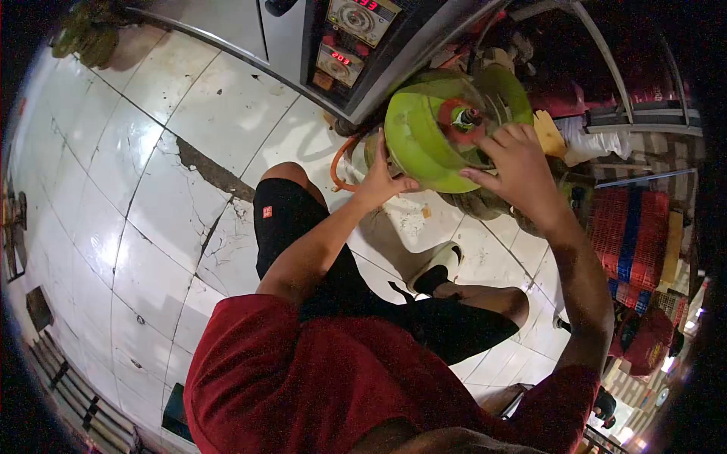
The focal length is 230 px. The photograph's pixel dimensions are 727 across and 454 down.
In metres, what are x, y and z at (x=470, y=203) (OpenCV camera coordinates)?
(0.398, -0.064, 0.753)

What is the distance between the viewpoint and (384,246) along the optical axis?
2.788 feet

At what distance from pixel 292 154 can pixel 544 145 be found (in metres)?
1.163

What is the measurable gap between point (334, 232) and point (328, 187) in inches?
14.04

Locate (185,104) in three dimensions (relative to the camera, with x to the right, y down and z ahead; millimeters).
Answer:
(-634, -431, 603)

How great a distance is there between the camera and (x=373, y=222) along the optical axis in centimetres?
82.4

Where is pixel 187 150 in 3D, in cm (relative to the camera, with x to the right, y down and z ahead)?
(-60.0, -25.2, 63.5)

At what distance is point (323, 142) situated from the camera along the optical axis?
74.1cm

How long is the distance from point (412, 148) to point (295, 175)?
25.2 cm

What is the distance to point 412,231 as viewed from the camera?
0.867m

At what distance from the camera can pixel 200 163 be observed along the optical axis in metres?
0.659

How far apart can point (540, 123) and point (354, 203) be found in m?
1.045

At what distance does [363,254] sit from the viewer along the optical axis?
0.824m

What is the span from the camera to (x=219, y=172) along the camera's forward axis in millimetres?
679

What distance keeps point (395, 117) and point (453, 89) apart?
0.121 m

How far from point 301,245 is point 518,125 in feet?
1.310

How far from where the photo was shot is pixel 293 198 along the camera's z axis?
18.78 inches

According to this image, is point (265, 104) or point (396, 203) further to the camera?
point (396, 203)

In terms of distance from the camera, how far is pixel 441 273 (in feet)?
2.790
